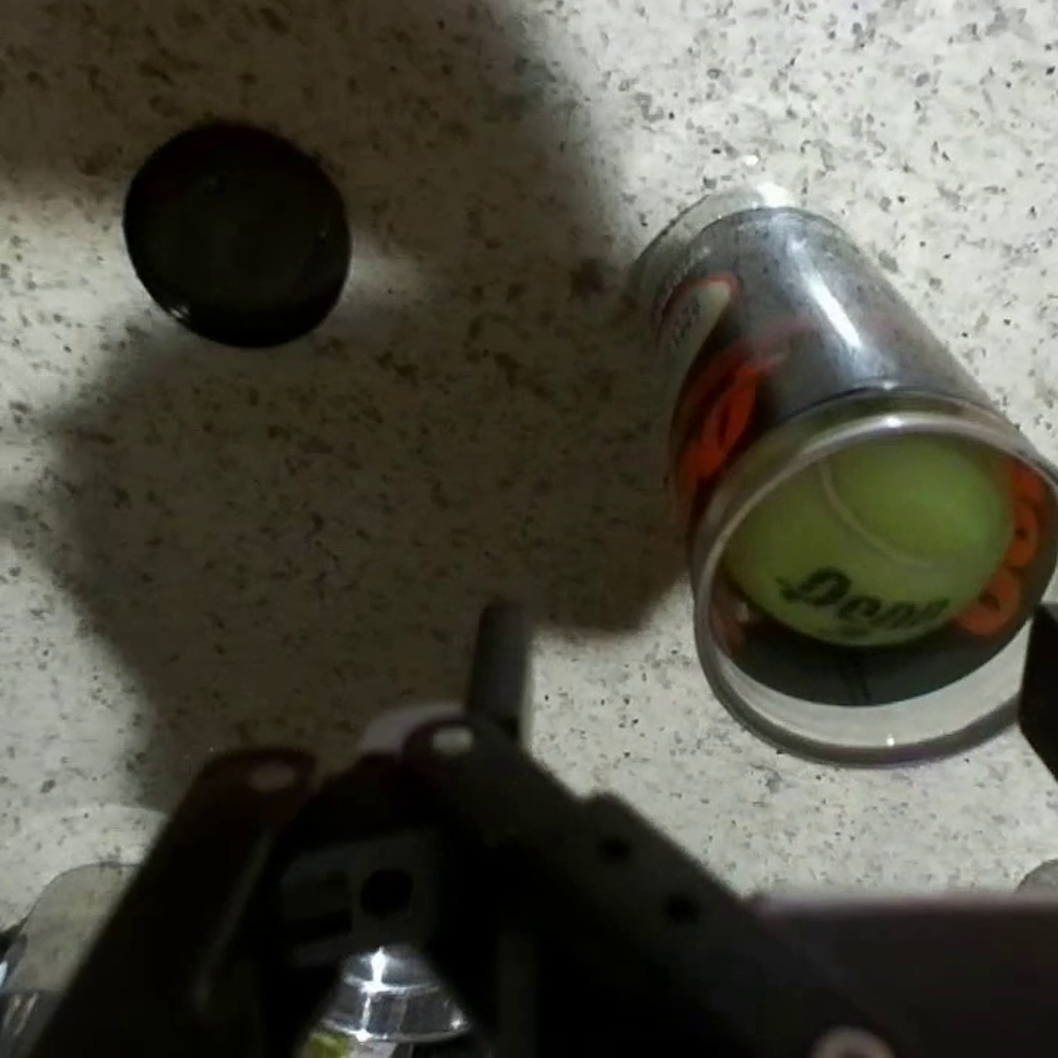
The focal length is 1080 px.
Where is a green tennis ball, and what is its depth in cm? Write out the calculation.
Pixel: (864, 553)
Endpoints: (754, 601), (1010, 483)
Size in the image = √((1010 − 754)² + (601 − 483)²) = 282 px
Actual size ≈ 5.5 cm
Depth = focal length × actual size / size in the image = 1080 × 5.5 / 282 = 21.1 cm
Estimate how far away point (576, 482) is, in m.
0.433
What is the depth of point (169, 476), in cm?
41.6
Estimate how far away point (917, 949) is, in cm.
9.0
